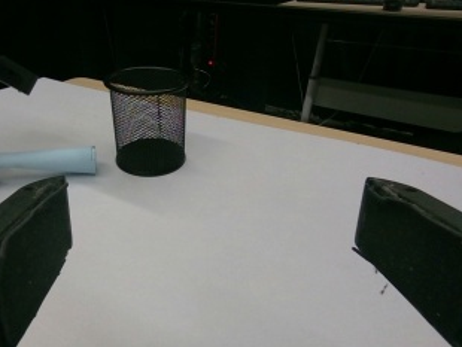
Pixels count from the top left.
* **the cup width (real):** 2.9 in.
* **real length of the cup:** 5.0 in.
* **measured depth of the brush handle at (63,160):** 13.4 in.
